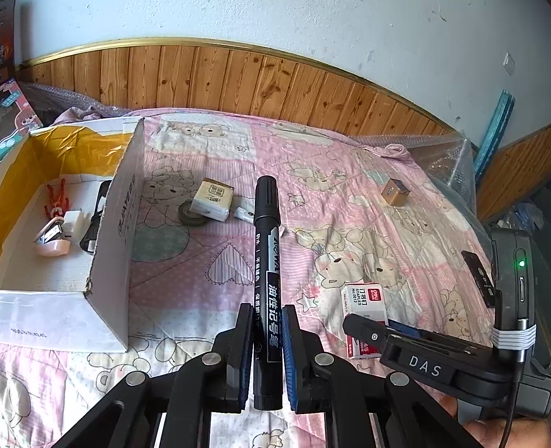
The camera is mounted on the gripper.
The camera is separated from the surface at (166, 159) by 454 mm.
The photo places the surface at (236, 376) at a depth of 68 mm.
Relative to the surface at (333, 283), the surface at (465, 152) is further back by 484 mm.
